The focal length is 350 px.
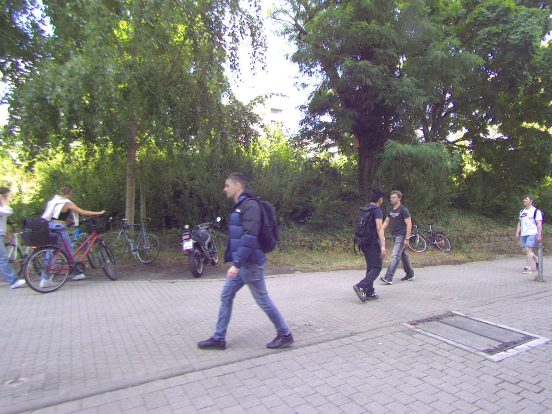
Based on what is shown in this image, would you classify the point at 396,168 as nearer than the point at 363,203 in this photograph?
No

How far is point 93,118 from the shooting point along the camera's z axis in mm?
6016

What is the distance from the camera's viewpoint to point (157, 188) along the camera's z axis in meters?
10.6

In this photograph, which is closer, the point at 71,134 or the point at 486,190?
the point at 71,134

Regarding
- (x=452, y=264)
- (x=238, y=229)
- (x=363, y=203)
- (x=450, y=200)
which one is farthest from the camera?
(x=450, y=200)

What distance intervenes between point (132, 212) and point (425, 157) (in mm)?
8408

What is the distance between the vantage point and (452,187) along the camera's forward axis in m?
13.7

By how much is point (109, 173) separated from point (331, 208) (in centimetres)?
660

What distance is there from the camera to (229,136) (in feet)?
29.5

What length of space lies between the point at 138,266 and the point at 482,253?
1039 centimetres

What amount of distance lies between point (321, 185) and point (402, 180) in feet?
12.4

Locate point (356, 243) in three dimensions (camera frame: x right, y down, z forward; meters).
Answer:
(1.27, 0.56, 5.54)

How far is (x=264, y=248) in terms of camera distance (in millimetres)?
3598

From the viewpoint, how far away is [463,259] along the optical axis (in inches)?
397

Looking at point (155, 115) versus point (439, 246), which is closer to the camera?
point (155, 115)

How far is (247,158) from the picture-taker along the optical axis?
11771 millimetres

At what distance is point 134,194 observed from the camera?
9.87 meters

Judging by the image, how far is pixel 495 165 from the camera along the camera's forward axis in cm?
1563

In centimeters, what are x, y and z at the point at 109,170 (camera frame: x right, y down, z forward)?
(-472, -100, 989)

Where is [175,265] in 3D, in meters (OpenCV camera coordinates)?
(-2.33, 1.30, 8.06)

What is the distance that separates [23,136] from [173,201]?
4.94 metres

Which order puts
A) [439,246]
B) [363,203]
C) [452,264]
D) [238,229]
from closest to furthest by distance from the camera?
[238,229] → [363,203] → [452,264] → [439,246]

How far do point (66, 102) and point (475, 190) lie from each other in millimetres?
13358
